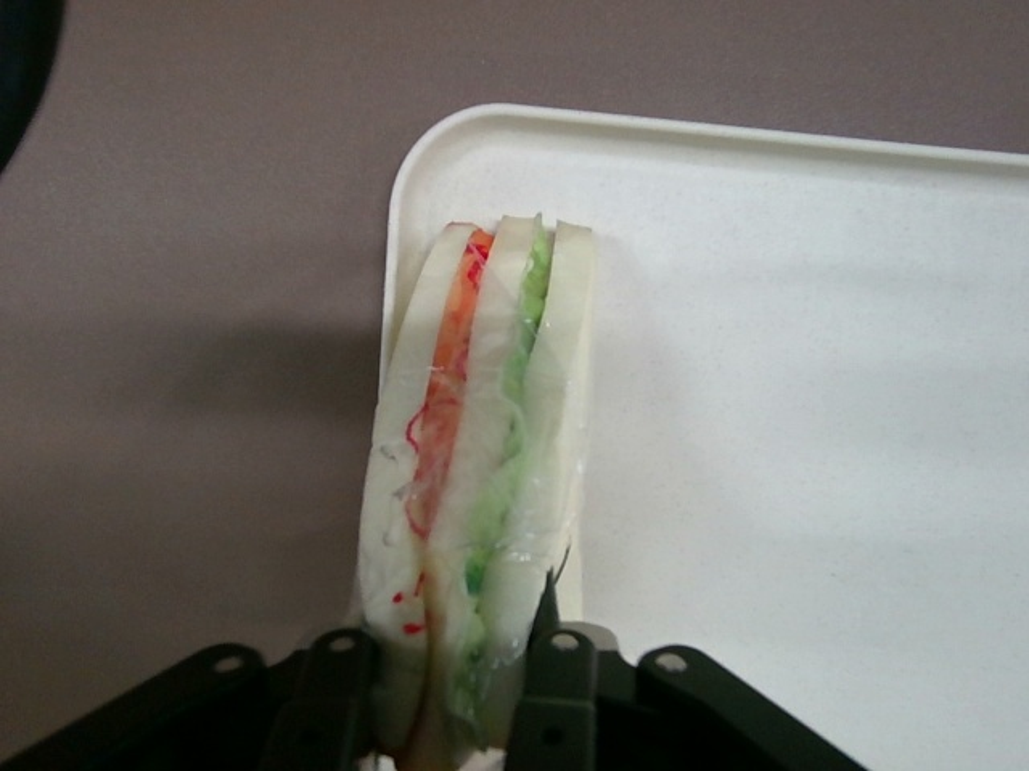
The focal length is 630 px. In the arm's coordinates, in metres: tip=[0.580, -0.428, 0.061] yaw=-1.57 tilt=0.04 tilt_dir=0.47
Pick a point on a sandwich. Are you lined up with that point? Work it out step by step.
Sandwich: at (481, 481)
Where the gripper would land: (472, 593)
Gap right in the image ≈ 0.005 m
Gap up in the image ≈ 0.040 m
Image right, in the arm's axes = (cos(yaw), sin(yaw)) = (cos(-1.57), sin(-1.57)) = (0.001, -1.000)
Image up, in the arm's axes = (-sin(yaw), cos(yaw)) = (1.000, 0.001)
Move = gap right × image right + gap up × image up = 0.005 × (0.001, -1.000) + 0.040 × (1.000, 0.001) = (0.040, -0.005) m
Target = tip + move = (0.580, -0.428) + (0.040, -0.005) = (0.620, -0.433) m
Length of the move = √(0.040² + (-0.005)²) = 0.040 m
Lined up (within 0.02 m)? 0.040 ≥ 0.02, so no
